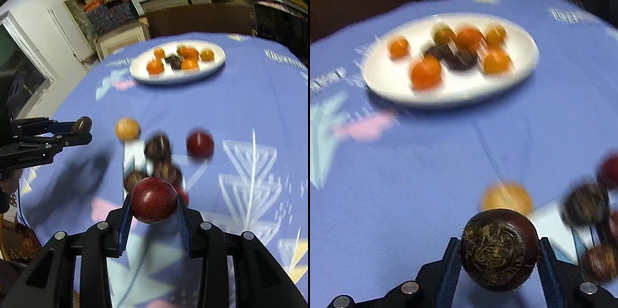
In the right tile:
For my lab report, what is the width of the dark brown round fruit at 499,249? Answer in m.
0.039 m
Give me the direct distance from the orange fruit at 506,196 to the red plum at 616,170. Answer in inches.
4.5 in
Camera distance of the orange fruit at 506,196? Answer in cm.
18.5 cm
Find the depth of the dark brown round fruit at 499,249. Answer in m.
0.104 m
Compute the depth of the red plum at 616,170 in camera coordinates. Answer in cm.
20.8 cm
